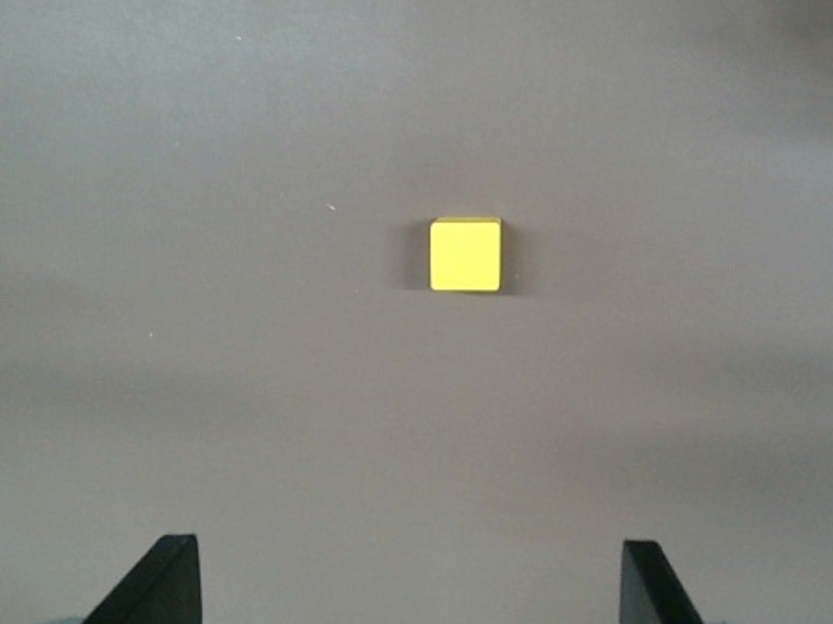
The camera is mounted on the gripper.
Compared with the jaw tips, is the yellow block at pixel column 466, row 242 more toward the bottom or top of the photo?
The yellow block at pixel column 466, row 242 is closer to the top edge than the jaw tips.

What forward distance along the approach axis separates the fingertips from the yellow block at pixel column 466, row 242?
Roughly 36.0 cm.

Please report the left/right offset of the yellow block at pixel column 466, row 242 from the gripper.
Best guess: 1.6 cm to the right.

